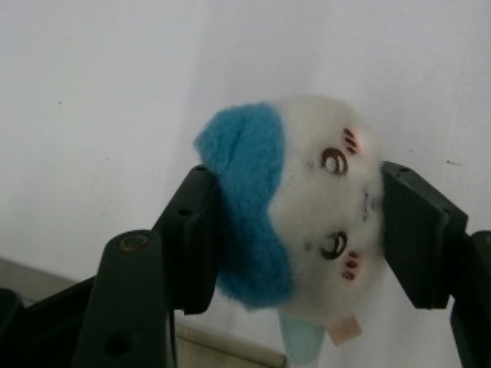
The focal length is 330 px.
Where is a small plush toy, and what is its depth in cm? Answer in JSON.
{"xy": [298, 223], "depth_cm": 7.1}
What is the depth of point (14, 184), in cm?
20.2
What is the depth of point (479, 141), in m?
0.150
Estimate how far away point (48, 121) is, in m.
0.201
